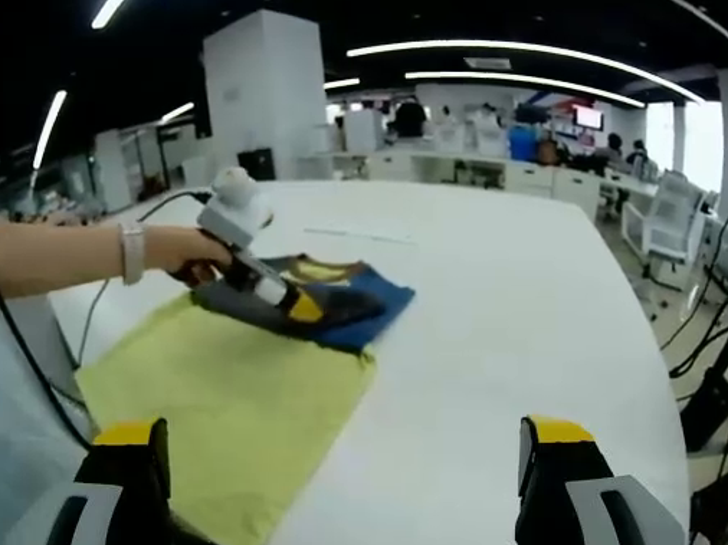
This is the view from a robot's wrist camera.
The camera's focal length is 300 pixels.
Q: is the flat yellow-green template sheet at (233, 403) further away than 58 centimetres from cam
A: No.
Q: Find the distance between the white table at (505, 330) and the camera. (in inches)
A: 13.9 inches.
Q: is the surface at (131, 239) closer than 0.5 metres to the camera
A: Yes.
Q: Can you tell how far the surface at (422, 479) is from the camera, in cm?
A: 19.5 centimetres.
